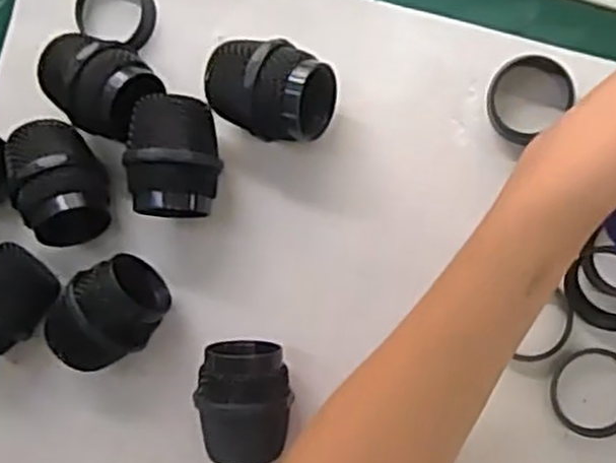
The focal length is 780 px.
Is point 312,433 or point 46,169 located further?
point 46,169

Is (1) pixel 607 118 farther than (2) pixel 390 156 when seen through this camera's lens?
No

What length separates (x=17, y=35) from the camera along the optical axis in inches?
18.97

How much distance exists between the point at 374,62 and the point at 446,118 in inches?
1.92

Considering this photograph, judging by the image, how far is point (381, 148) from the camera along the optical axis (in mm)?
417

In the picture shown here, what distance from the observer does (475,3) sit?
16.37 inches

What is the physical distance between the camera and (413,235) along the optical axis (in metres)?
0.404

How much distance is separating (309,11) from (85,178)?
14.7 centimetres

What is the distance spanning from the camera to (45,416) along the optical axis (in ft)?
1.473

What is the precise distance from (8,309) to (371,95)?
0.222 m

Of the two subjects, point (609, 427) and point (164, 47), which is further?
point (164, 47)

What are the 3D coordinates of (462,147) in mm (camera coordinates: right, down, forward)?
(81, -43, 405)

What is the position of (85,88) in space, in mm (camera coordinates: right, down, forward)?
(-109, -70, 414)

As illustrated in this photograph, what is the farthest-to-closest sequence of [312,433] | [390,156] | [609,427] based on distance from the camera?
1. [390,156]
2. [609,427]
3. [312,433]

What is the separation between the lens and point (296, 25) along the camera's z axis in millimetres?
433

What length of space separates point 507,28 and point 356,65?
0.265ft

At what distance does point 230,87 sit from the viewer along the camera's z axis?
39.9cm

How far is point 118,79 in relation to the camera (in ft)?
1.360

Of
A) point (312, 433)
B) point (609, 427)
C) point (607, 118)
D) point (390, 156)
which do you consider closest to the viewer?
point (607, 118)

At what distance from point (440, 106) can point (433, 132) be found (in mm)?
14

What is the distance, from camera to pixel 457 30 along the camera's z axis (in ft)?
1.366

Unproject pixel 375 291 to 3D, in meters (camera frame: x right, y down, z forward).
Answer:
(0.036, 0.032, 0.402)

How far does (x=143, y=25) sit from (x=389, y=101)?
14.2cm
